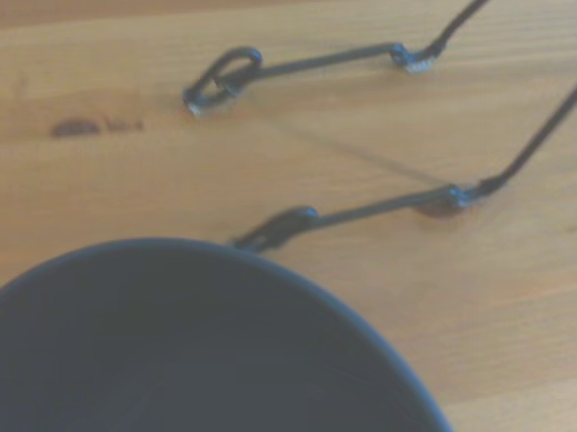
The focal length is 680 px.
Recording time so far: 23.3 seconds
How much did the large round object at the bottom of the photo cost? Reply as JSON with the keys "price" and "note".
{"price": null, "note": "The photo can't show what it cost, so I can't tell."}
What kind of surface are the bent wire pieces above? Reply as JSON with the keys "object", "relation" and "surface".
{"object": "bent wire pieces", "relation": "above", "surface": "light brown wooden surface"}
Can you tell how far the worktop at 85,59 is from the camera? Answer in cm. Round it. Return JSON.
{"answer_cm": 30}
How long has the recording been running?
The recording has been running for 23.3 seconds.
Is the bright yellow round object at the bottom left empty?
It's dark grey, not bright yellow.
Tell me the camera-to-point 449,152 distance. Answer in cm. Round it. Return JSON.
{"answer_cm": 31}
